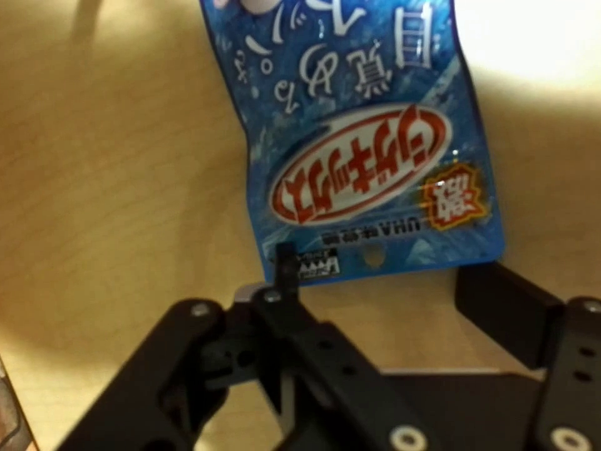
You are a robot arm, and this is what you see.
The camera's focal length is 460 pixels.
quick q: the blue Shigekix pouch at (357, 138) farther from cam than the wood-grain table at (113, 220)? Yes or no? No
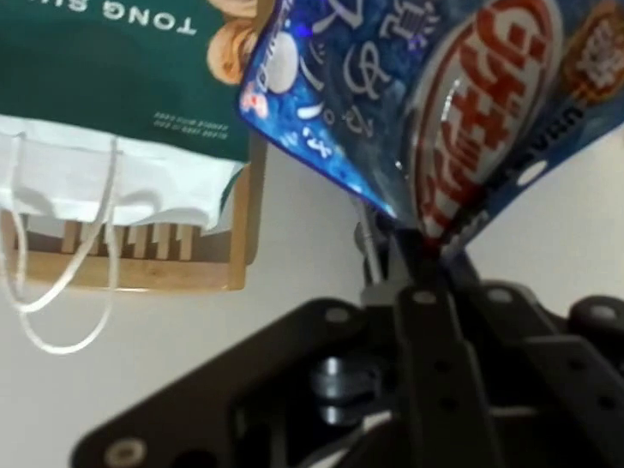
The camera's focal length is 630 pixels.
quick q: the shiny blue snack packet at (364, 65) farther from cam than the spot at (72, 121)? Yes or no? No
